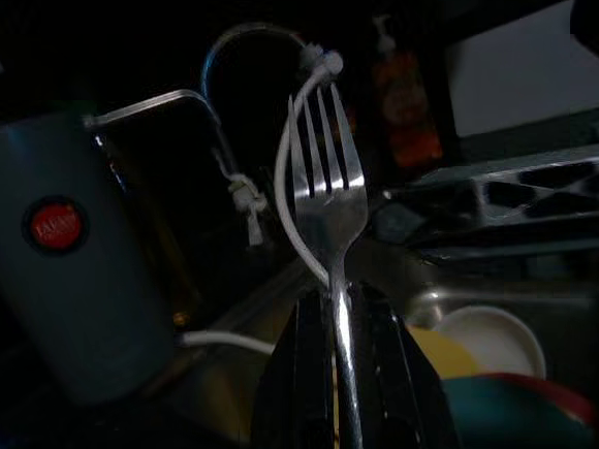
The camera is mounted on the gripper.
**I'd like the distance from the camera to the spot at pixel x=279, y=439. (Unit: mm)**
66 millimeters

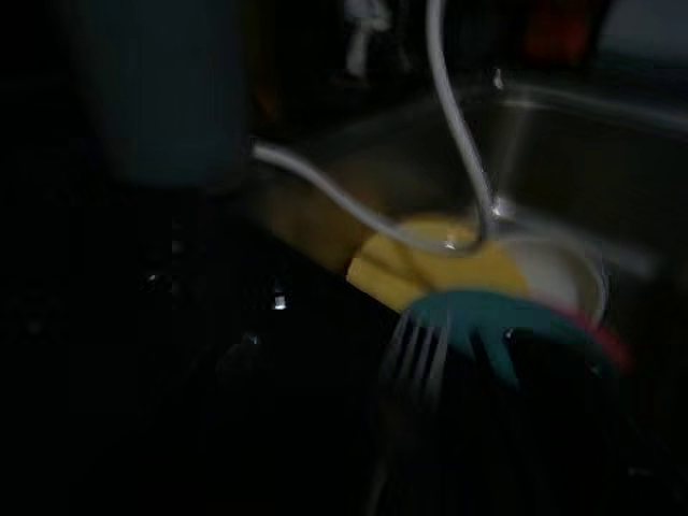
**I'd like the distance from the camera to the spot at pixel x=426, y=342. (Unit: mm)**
115 millimeters

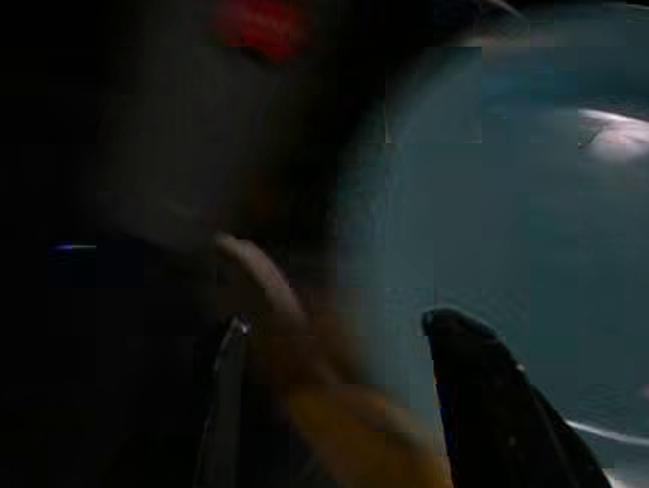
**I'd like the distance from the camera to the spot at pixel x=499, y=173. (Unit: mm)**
222 millimeters

